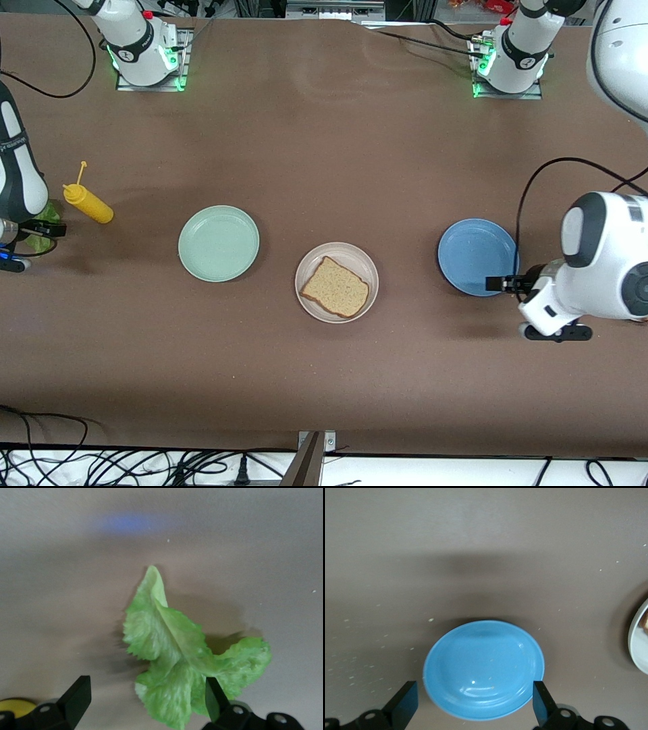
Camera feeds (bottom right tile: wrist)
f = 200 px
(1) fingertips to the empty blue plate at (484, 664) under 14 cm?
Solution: nope
